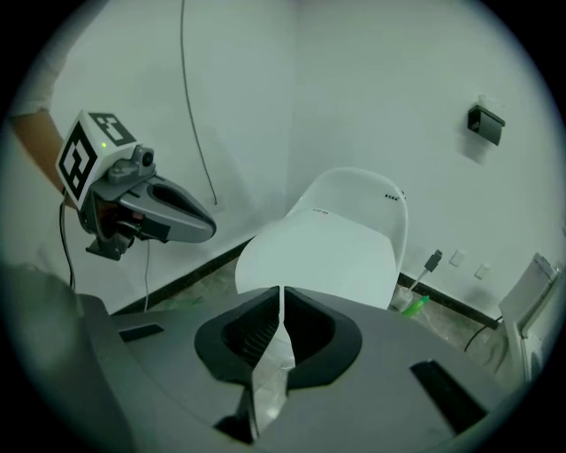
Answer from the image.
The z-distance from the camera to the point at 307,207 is 20 in.
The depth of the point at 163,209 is 4 in.
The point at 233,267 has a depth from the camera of 29 in.
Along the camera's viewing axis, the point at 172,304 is 19 in out.
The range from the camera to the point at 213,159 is 20 in.
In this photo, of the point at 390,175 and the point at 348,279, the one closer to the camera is the point at 348,279.
